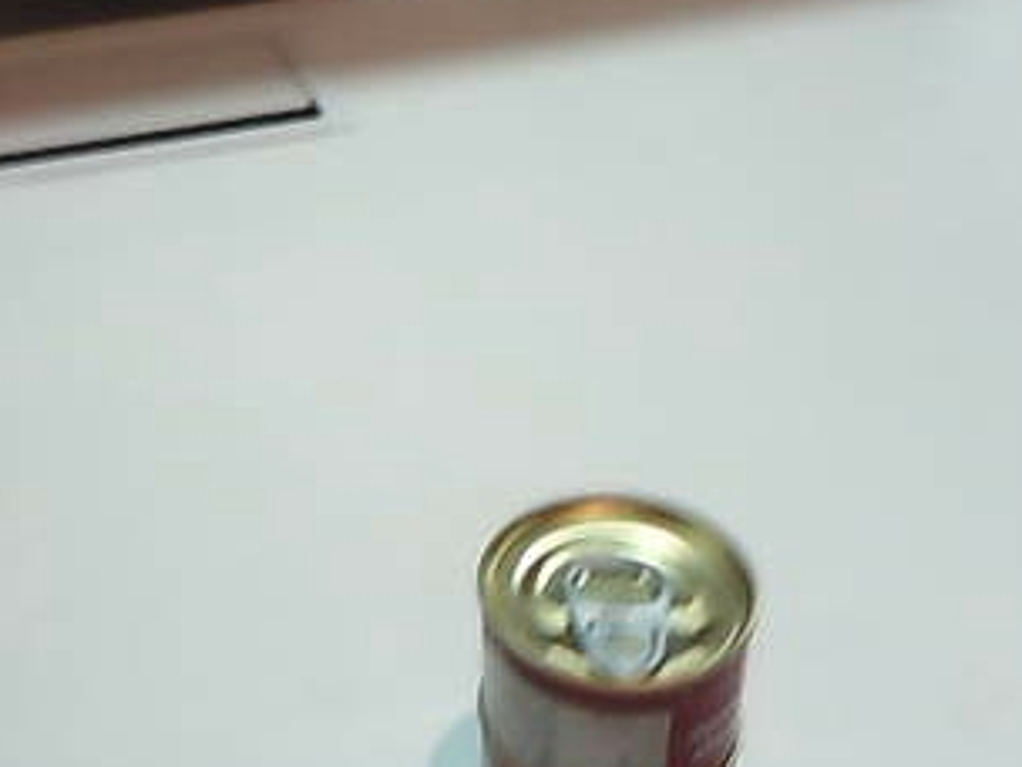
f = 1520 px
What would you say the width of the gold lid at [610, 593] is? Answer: 5.3 centimeters
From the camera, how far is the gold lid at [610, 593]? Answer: 30.4 centimeters
